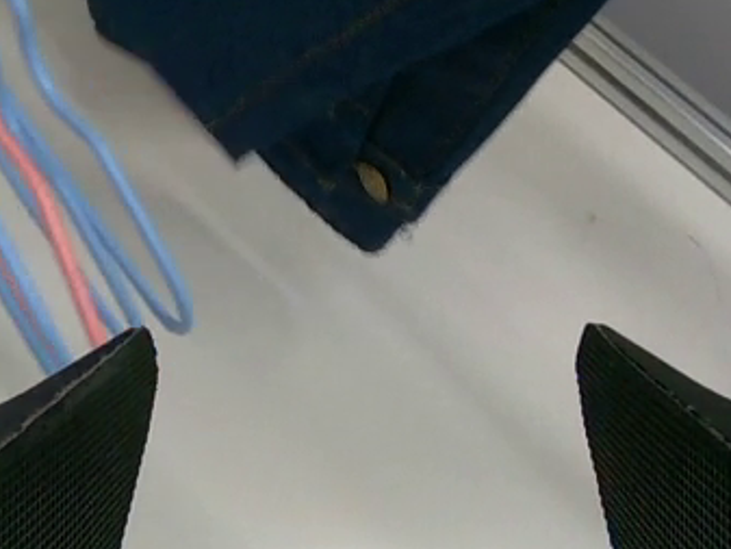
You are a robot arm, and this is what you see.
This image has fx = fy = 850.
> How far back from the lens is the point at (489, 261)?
It's about 62.5 centimeters away.
